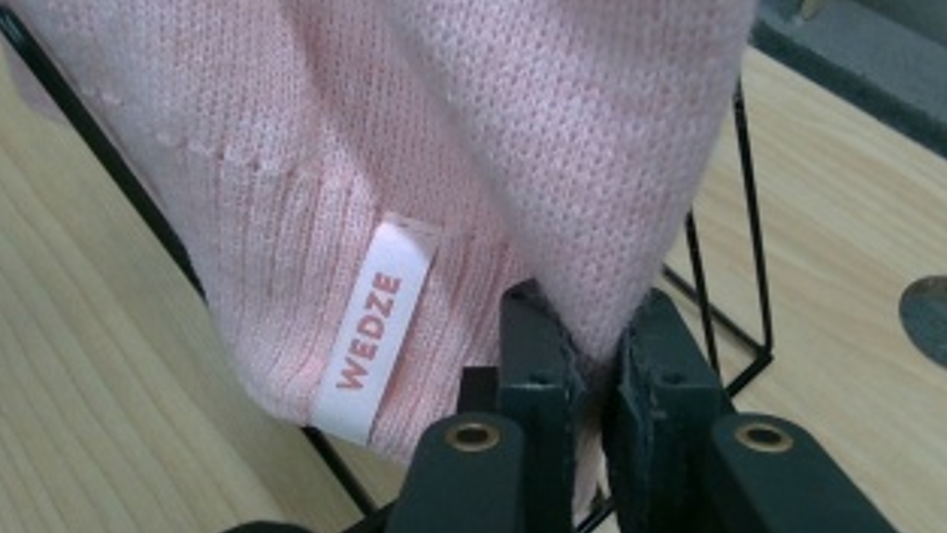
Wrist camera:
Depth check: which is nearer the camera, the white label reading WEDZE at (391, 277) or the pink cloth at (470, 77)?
Going with the pink cloth.

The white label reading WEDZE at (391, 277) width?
Maybe 12 mm.

